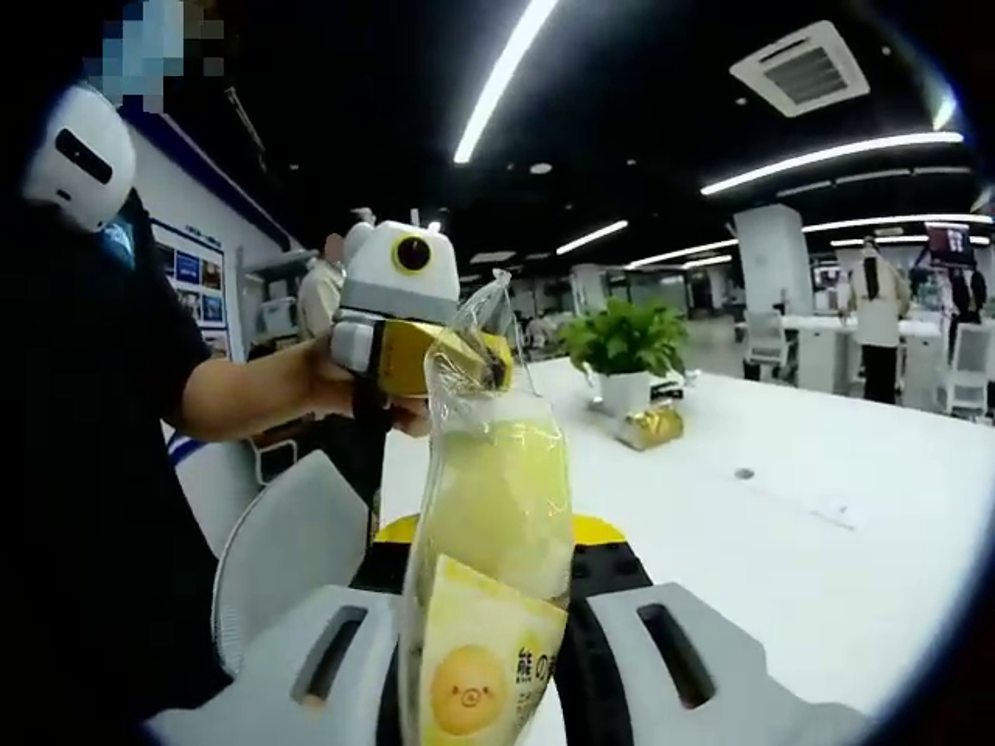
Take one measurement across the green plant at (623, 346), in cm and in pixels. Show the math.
Actual span ≈ 18.2 cm
Opposite edges: (623, 374), (625, 302)
Apparent span = sqrt((625 - 623)^2 + (374 - 302)^2) = 72 px
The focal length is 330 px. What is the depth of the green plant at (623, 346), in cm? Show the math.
Depth = focal length * actual span / apparent span = 330 * 18.2 / 72 = 83.4 cm
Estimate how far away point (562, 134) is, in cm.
259.6
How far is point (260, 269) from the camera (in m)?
2.094
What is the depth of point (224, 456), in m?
1.505
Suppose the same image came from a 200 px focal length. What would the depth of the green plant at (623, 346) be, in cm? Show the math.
Depth = focal length * actual span / apparent span = 200 * 18.2 / 72 = 50.6 cm
